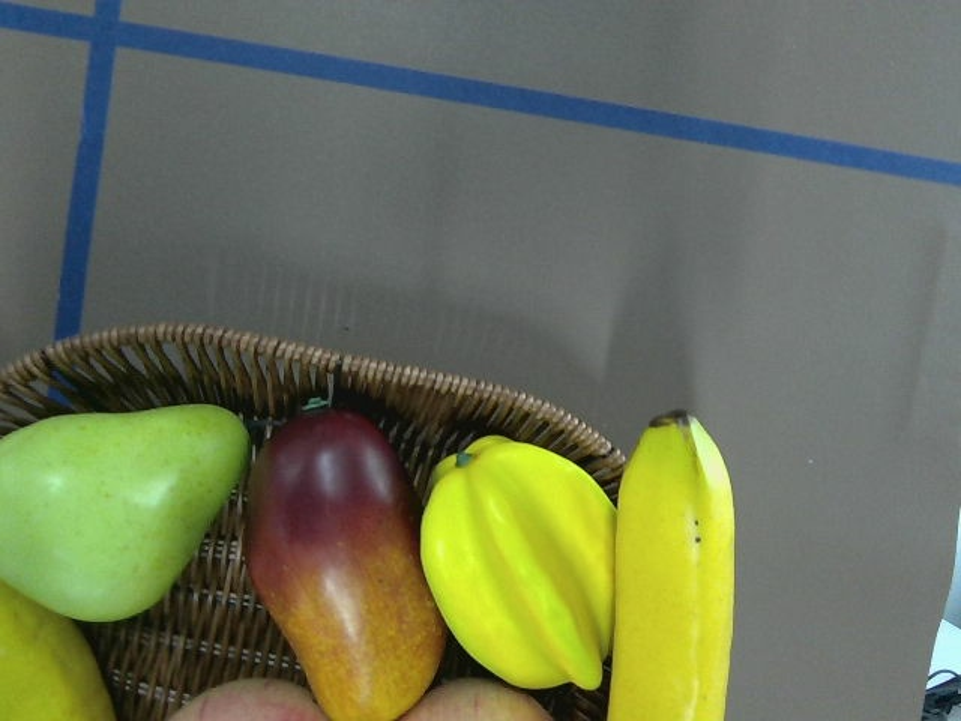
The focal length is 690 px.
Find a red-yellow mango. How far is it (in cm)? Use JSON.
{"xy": [337, 565], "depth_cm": 23.1}
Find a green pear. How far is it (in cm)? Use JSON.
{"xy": [105, 503], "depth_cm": 22.1}
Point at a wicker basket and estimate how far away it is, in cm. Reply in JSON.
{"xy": [376, 394], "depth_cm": 26.1}
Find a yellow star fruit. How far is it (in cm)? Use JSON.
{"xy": [517, 565], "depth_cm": 23.1}
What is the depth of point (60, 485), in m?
0.22
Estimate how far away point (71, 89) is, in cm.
28.0
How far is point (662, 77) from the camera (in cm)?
29.9
